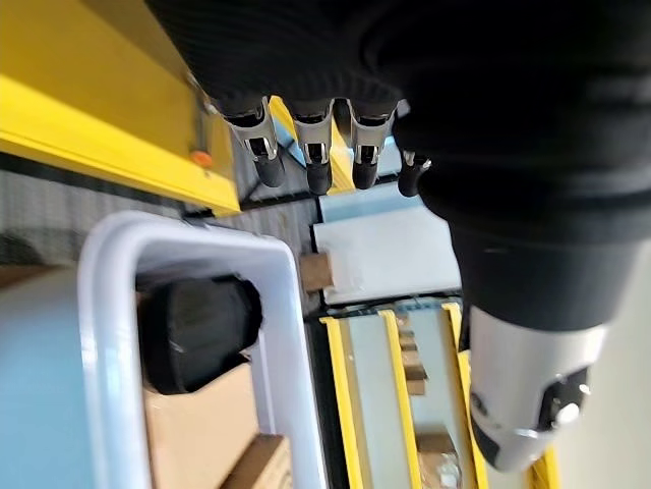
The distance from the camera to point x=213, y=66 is 7.6 cm.
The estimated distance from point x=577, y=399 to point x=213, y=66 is 11.1 cm.
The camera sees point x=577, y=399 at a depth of 6.8 cm.
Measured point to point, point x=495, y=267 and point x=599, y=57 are 3.5 cm apart.
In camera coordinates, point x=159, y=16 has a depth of 6.7 cm.
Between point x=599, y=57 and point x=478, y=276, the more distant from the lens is point x=478, y=276.
